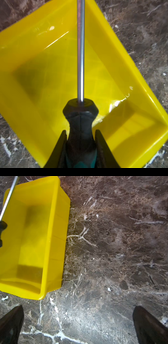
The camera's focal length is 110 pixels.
[request] How far should the hand move laterally to line up with the bin @ 31,249 (metres)? Answer in a sentence.
[reply] I'd say 0.131 m to the left.
[request] Ignoring left-right and up-down, how far ahead of the fingers along the approach axis is the bin @ 31,249 (metres)? Answer in a sentence.
[reply] I'd say 0.213 m.
